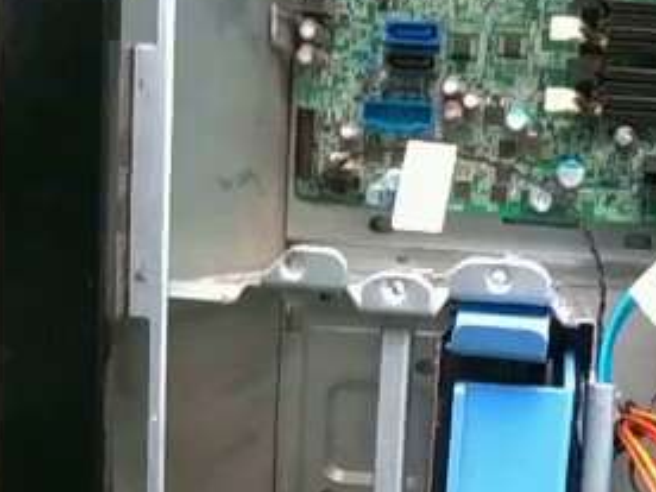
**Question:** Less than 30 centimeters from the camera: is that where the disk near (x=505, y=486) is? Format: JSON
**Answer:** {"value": true}

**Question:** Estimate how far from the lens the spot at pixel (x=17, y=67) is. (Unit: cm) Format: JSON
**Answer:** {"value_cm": 16.1}

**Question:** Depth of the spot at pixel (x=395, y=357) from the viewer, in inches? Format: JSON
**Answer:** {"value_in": 6.6}

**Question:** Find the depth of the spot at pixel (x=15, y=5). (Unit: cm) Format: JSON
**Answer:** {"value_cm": 16.1}

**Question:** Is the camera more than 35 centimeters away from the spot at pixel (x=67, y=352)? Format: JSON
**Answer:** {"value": false}

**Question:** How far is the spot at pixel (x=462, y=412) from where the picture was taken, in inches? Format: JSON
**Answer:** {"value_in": 6.3}

